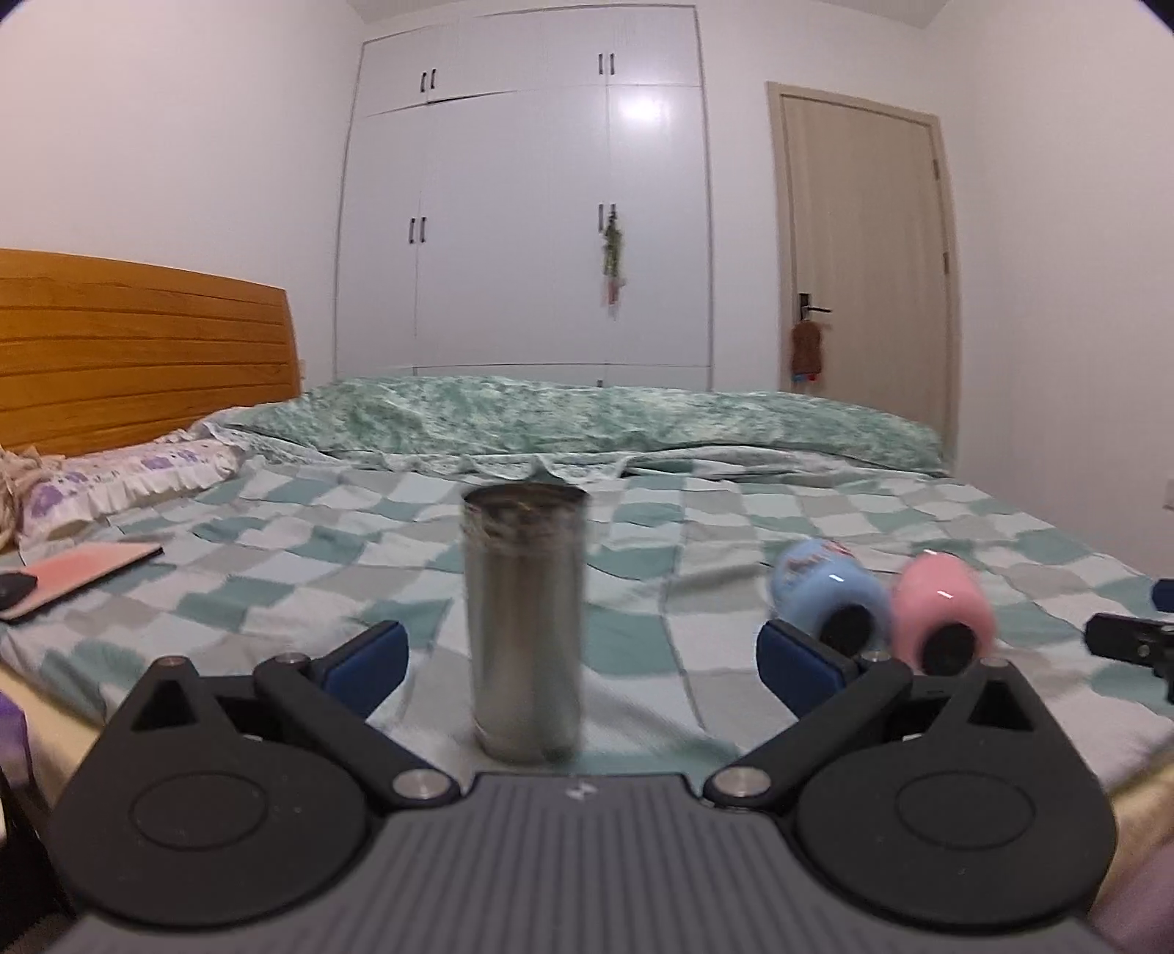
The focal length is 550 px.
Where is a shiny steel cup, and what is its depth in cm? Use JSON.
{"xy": [523, 531], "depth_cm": 25.6}
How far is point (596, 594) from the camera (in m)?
0.51
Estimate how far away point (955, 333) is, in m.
2.12
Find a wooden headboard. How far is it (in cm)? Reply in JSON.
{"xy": [128, 369], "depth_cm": 109.6}
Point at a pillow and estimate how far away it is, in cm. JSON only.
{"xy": [132, 481], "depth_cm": 75.8}
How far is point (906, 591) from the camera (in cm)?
35.7
